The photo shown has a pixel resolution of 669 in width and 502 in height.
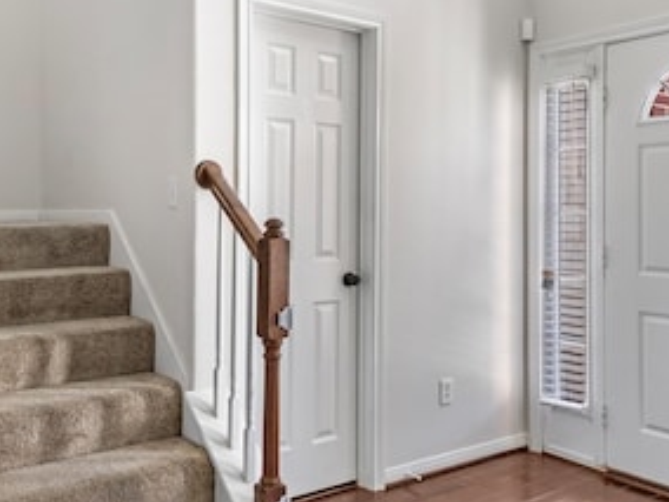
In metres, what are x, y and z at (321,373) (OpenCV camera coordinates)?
(-0.06, 0.54, 3.53)

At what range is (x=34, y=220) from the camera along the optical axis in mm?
4094

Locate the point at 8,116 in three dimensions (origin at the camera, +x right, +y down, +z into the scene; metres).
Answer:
(-1.75, -0.72, 4.08)

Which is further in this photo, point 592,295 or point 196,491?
point 592,295

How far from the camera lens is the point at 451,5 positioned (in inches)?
148

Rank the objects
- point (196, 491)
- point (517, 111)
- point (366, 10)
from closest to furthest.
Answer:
point (196, 491) → point (366, 10) → point (517, 111)

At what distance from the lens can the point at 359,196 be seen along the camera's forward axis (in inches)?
142

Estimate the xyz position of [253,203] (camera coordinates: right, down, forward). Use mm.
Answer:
(-337, -199, 3192)

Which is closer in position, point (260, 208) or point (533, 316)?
point (260, 208)

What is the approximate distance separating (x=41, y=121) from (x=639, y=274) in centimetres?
318

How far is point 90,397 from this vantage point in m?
2.78

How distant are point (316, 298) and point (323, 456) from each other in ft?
2.30

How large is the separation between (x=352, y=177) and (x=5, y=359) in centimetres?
165

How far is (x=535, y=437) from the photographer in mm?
4205

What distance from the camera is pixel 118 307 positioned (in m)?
3.34

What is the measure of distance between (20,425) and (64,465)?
7.8 inches

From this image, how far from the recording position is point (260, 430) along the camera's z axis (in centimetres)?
278

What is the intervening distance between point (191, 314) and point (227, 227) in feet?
1.16

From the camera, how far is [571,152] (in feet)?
13.1

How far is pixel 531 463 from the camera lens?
402 cm

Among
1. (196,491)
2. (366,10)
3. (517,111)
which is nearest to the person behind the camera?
(196,491)

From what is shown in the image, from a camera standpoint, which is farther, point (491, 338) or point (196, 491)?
point (491, 338)

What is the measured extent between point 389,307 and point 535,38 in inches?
65.3
